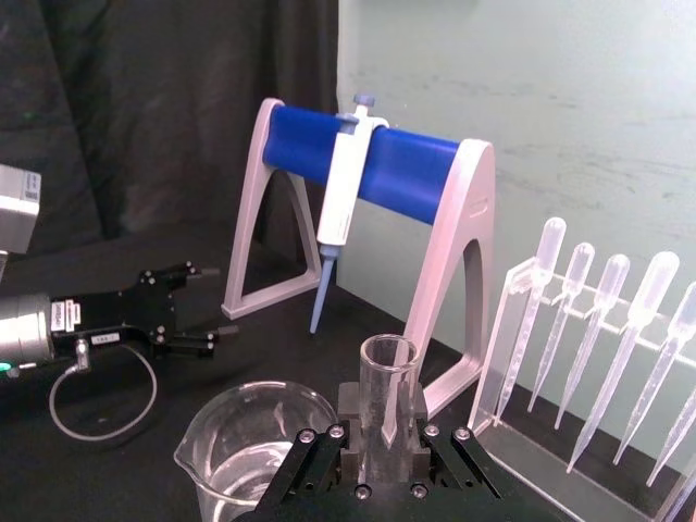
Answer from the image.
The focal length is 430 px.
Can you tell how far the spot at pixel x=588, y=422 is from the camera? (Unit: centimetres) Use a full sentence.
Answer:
The camera is separated from the spot at pixel x=588, y=422 by 32.8 centimetres.
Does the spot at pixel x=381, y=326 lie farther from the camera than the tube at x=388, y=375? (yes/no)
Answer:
Yes
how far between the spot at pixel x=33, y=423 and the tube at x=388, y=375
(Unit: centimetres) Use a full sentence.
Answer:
Measured point to point, the spot at pixel x=33, y=423 and the tube at x=388, y=375 are 42.8 centimetres apart.
